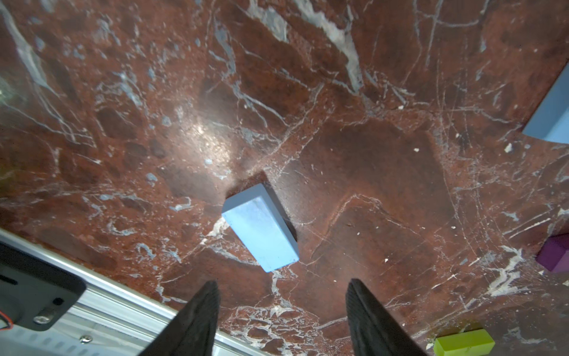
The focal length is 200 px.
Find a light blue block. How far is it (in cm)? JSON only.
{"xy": [261, 227], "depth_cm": 13.0}
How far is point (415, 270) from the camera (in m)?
0.188
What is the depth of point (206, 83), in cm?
10.3
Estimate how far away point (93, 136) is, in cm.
11.2
